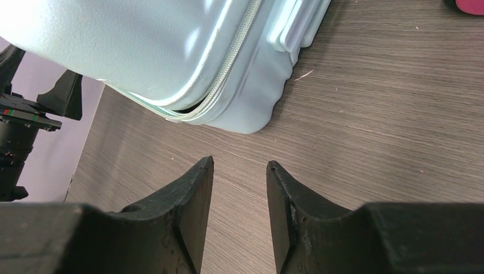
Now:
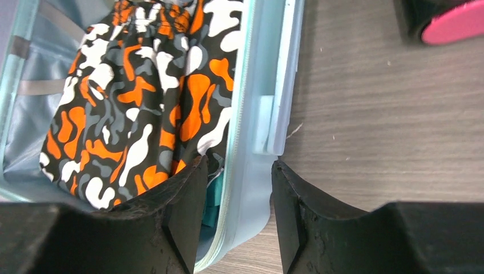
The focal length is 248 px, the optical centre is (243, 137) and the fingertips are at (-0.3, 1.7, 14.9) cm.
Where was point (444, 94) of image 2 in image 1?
[458, 69]
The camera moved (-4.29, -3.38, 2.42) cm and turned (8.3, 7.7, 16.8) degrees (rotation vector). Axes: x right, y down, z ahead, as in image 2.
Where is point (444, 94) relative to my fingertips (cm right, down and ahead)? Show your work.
In image 1: (458, 69)
Lens distortion: small
Without the rotation = (458, 69) rotated by (-8.3, -7.7, -16.8) degrees = (379, 64)
Parallax in x = 379 - 444 = -65 px
Pixels from centre = 379 - 243 = 136 px
Depth = (focal length × move right - pixels from centre × move ahead) / parallax = (248 × (-4.29) - 136 × 2.42) / (-65) = (-1063.92 - 329.12) / (-65) = -1393.04 / (-65) = 21.4 cm
Right of the camera ≈ 17.7 cm
Down from the camera ≈ -3.8 cm
From the fingertips = (right, down, depth) - fingertips = (17.7, -3.8, 21.4) - (-0.3, 1.7, 14.9) = (18.0, -5.5, 6.5) cm
Between the fingers? no
